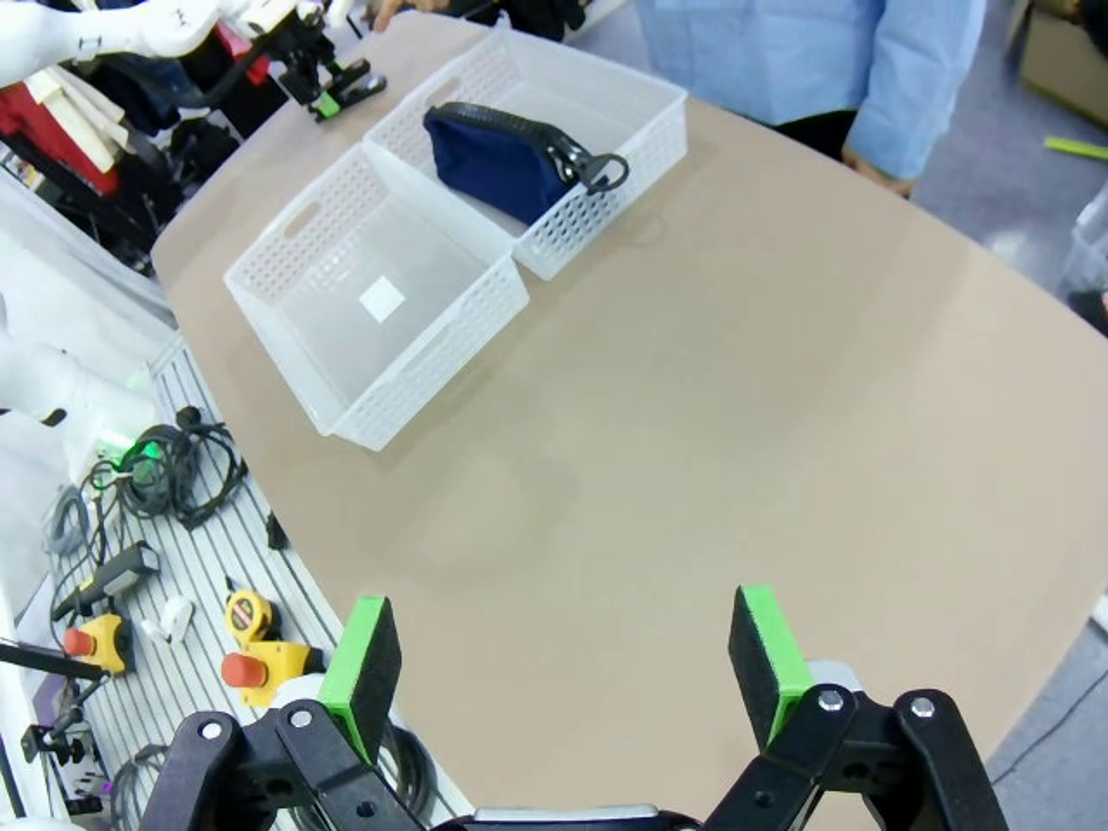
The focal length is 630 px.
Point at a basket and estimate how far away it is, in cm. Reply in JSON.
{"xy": [378, 281], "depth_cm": 62.2}
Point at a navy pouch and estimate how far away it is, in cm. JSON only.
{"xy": [513, 163], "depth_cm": 53.7}
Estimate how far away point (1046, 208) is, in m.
1.293
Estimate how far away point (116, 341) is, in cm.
169.5
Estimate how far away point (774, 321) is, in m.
0.465
